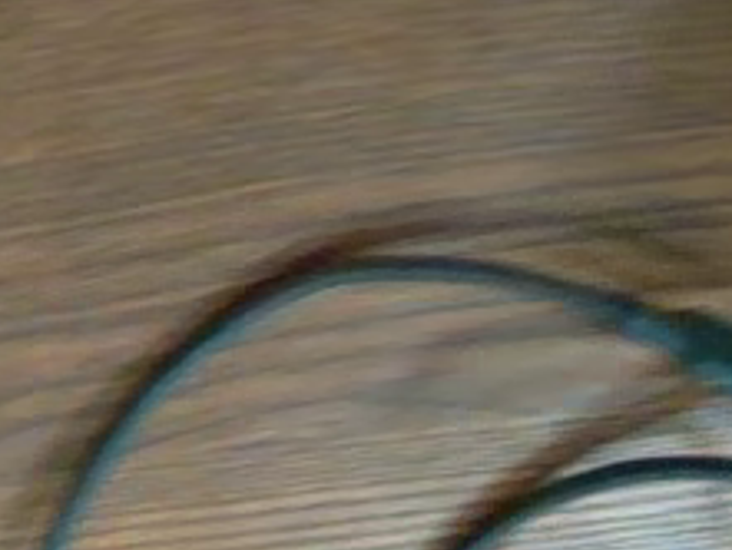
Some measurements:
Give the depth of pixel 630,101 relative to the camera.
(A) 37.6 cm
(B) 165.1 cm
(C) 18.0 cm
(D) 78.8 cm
C
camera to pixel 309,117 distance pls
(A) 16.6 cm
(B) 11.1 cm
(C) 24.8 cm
A
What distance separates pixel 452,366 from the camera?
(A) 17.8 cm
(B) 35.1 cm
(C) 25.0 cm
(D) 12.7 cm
A
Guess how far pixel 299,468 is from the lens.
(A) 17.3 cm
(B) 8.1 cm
A
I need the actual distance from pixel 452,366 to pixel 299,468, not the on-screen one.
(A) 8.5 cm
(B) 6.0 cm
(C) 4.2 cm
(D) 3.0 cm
D
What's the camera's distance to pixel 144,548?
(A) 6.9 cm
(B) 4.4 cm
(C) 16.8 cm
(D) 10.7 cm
C
